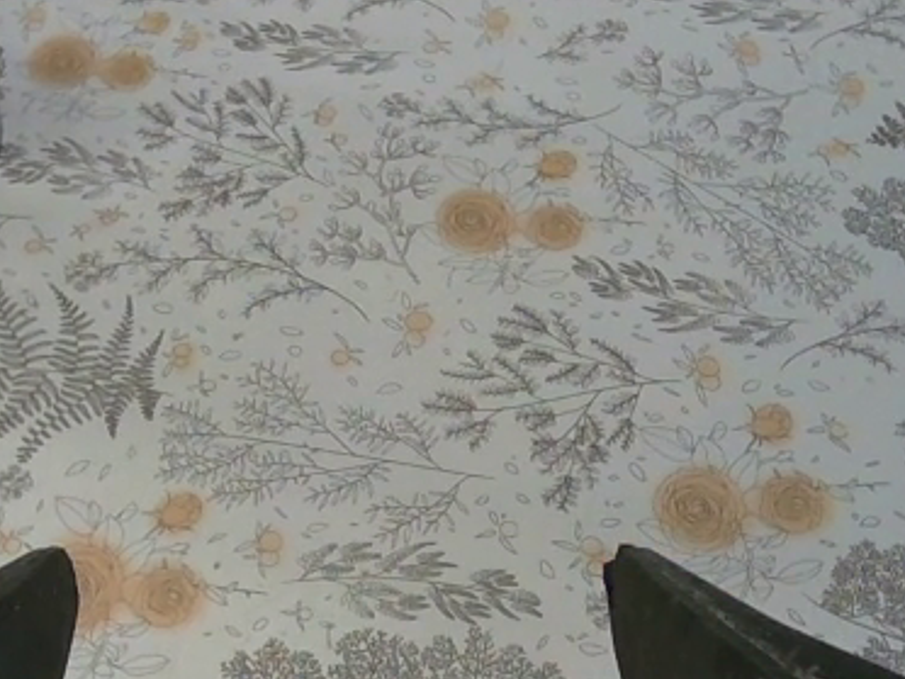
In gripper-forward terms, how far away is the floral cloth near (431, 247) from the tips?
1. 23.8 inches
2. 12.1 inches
2
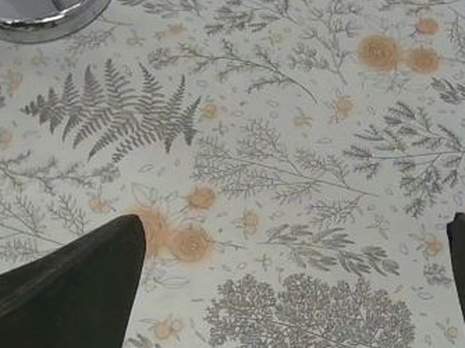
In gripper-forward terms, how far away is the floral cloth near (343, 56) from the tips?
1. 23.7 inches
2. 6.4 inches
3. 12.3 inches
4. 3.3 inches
3
